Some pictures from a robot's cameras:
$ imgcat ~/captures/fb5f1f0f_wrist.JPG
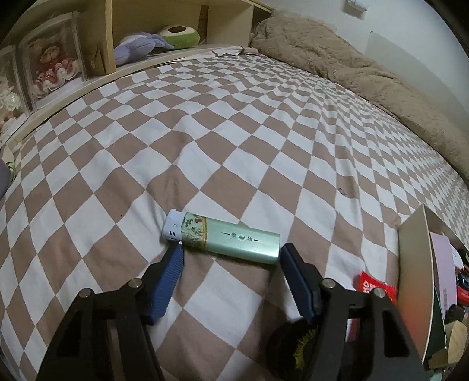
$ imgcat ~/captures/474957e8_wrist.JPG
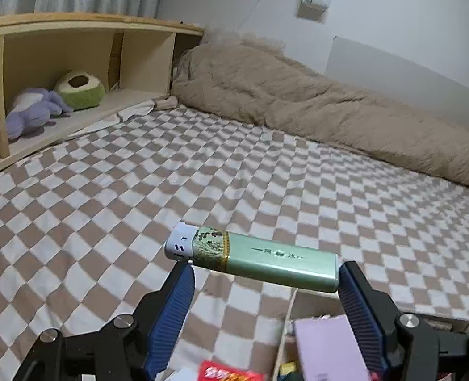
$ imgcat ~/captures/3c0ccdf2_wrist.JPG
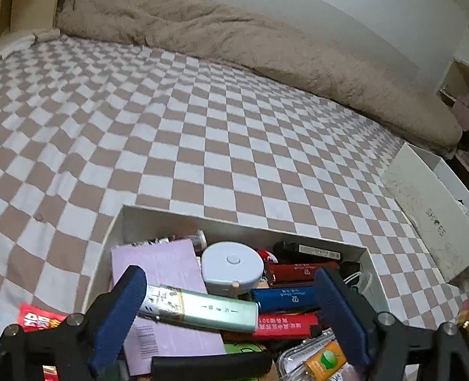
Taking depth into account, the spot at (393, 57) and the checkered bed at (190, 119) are 126 cm apart.
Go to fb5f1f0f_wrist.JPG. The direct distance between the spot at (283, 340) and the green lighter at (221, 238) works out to 8 cm.
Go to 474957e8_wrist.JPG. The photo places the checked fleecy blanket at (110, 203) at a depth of 43 cm.
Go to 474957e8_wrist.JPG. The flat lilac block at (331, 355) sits 21 cm from the camera.
